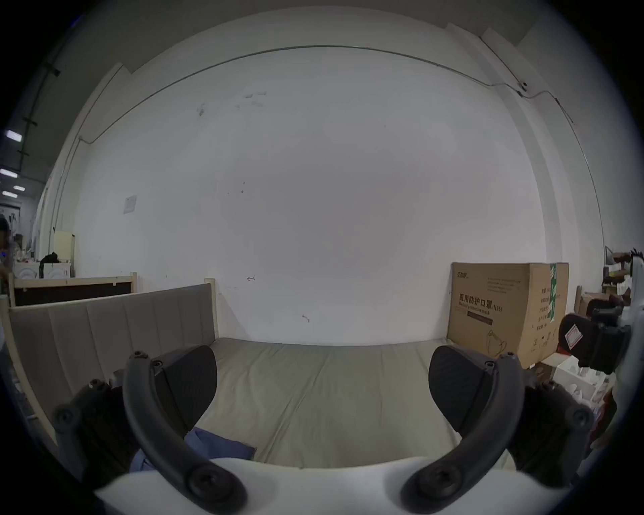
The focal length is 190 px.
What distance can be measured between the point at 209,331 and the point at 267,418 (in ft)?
2.42

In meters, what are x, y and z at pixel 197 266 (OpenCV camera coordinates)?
(-0.835, 0.053, 1.108)

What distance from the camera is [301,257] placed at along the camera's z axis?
109.0cm

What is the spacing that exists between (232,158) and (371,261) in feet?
3.76

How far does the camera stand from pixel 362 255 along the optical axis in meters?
1.08

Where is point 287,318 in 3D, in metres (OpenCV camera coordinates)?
(-0.207, 0.355, 1.083)

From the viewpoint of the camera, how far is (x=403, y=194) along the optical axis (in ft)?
3.53

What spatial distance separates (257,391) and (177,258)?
107.6 centimetres

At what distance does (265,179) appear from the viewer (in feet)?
3.62

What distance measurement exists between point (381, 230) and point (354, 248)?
195mm

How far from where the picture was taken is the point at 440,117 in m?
1.05

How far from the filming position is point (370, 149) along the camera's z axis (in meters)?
1.09

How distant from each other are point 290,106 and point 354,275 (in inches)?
50.98

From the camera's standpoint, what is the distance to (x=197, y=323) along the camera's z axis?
0.86 metres

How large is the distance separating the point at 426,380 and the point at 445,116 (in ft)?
5.93

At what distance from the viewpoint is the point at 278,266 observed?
43.03 inches

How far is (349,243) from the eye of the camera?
42.68 inches

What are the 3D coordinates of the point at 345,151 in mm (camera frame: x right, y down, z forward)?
(147, -684, 1091)
